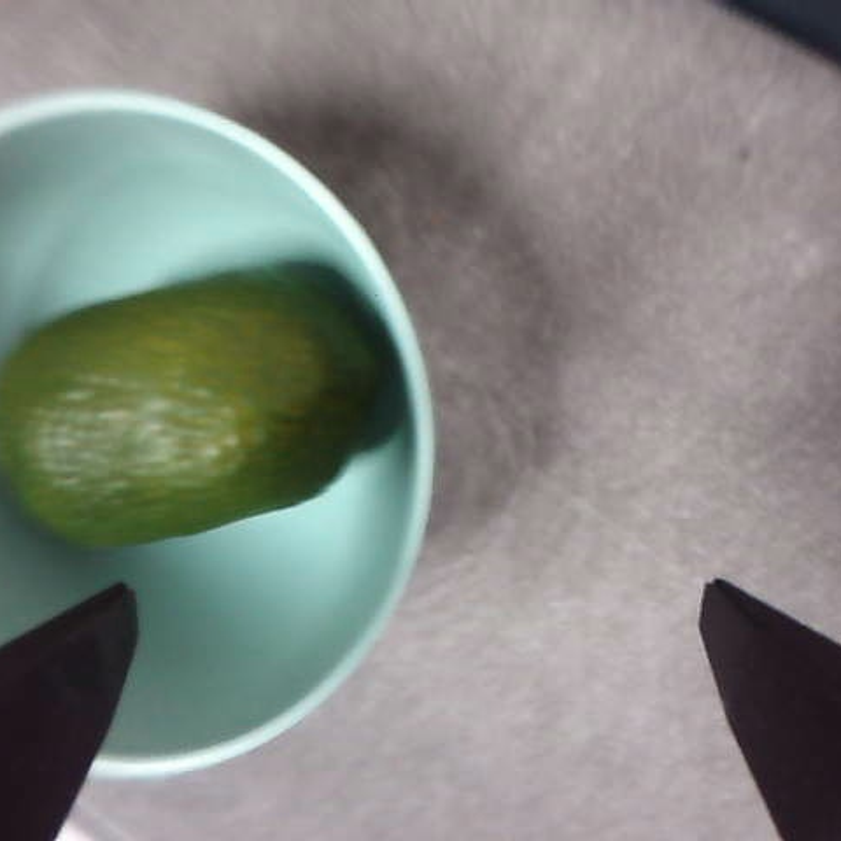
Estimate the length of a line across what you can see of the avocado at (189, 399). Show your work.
True span ≈ 4.6 cm
Endpoints: (159, 288), (224, 525)
Span in pixels = √((224 − 159)² + (525 − 288)²) = 246 px
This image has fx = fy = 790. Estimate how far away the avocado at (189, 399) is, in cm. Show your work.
Depth = focal length × true span ÷ span in pixels = 790 × 4.6 ÷ 246 = 14.8 cm
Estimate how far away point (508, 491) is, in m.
0.183
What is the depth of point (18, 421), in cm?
14.7
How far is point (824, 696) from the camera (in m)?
0.090
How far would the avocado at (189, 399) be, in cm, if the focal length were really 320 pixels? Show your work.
Depth = focal length × true span ÷ span in pixels = 320 × 4.6 ÷ 246 = 6.0 cm
